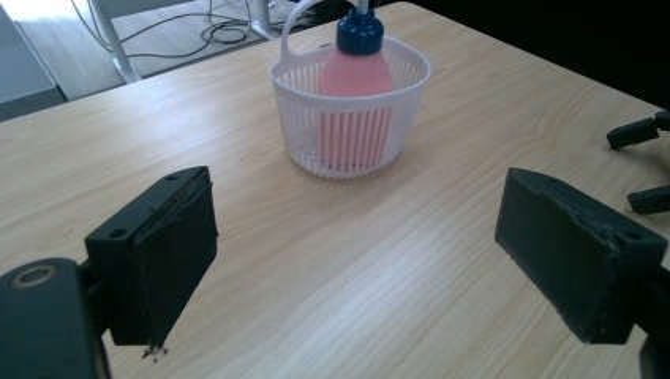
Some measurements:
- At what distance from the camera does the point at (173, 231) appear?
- 7.6 cm
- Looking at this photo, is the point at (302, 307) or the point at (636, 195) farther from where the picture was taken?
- the point at (636, 195)
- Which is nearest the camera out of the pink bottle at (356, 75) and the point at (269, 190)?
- the pink bottle at (356, 75)
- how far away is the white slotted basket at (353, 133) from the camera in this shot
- 28.8 cm
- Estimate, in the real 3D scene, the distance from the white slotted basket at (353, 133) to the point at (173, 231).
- 22.5 cm
